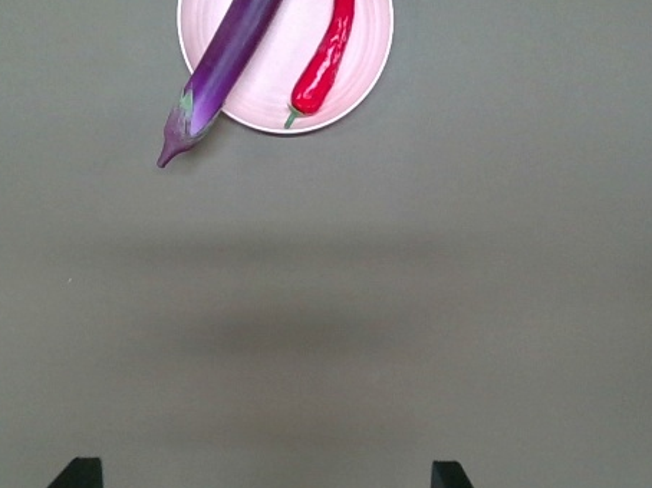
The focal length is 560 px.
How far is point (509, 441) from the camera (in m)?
0.634
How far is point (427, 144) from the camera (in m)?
0.558
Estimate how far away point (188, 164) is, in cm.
55.9
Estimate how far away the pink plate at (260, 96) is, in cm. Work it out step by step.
Actual span: about 11.3 cm
Edge pixels: (276, 15), (387, 58)
Span in pixels = sqrt((387 - 276)^2 + (58 - 15)^2) = 119 px
Depth = focal length * actual span / span in pixels = 560 * 11.3 / 119 = 53.2 cm
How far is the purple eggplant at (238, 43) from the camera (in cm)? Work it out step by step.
Actual span: about 3.6 cm
Edge pixels: (216, 32), (253, 51)
Span in pixels = sqrt((253 - 216)^2 + (51 - 32)^2) = 42 px
Depth = focal length * actual span / span in pixels = 560 * 3.6 / 42 = 48.0 cm
